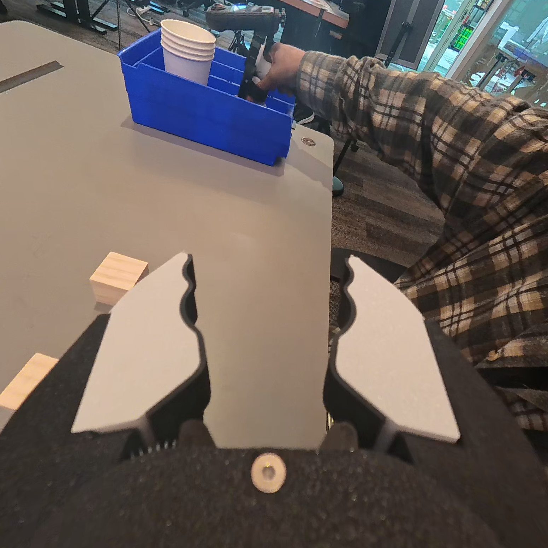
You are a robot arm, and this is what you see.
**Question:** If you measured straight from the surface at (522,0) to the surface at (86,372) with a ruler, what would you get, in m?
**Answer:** Straight line: 4.426 m.

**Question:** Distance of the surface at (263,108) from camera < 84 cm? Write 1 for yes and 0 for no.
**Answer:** 1

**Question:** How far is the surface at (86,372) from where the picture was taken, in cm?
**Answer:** I'd say 6.9 cm.

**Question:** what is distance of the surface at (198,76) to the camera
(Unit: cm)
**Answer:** It's 50.6 cm away.

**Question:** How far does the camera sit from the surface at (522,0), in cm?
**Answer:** Estimated at 273.9 cm.

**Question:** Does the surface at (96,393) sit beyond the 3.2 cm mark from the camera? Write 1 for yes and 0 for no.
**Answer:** 1

